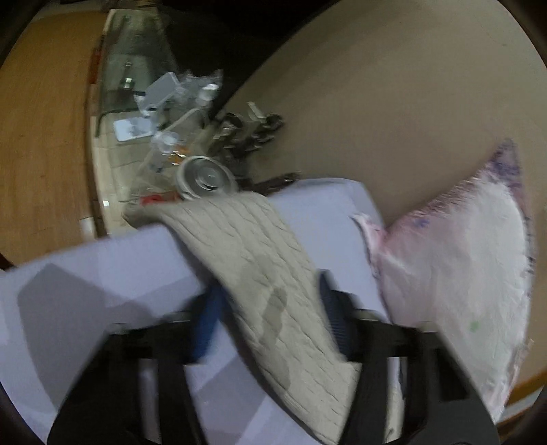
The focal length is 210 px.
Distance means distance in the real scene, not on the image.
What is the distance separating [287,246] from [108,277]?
0.114 m

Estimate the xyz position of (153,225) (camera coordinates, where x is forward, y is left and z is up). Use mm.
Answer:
(109, 65, 0)

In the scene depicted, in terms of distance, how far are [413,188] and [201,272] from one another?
18.76 inches

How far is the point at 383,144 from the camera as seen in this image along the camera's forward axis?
0.417 m

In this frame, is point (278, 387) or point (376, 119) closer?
point (278, 387)

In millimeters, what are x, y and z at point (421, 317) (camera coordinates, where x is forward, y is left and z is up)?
(230, -236, -138)

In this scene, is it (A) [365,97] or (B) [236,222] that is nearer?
(B) [236,222]

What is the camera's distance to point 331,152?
1.676ft

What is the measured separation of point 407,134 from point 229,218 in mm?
472

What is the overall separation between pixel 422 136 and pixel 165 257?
52.3cm

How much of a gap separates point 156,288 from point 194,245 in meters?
0.031

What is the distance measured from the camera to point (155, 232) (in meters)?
0.106

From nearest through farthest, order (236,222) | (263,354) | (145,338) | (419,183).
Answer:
(145,338) < (263,354) < (236,222) < (419,183)

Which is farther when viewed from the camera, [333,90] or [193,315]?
[333,90]

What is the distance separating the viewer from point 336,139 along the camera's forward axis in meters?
0.494

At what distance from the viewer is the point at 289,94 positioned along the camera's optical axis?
547mm

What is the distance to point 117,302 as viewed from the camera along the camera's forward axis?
0.078 m

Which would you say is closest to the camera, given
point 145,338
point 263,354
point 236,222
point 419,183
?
point 145,338

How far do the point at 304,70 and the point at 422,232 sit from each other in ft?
1.791

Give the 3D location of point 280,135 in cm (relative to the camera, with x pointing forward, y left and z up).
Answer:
(60.1, -4.7, 27.7)

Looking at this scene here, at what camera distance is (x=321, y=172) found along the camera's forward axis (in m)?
0.541

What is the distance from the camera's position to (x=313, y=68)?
1.554 feet

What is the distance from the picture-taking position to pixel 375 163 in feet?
1.442
